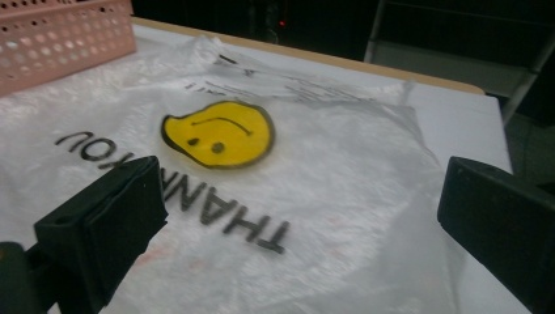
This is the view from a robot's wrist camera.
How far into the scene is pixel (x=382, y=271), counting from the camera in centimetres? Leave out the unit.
17.3
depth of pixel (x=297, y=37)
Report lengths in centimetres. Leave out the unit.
196.9
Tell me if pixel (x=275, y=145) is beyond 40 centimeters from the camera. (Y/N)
N
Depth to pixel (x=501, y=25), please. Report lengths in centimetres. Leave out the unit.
125.9
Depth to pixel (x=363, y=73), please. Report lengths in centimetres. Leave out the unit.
42.2
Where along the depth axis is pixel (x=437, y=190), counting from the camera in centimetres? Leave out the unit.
21.8
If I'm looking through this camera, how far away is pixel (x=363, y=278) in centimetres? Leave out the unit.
17.0
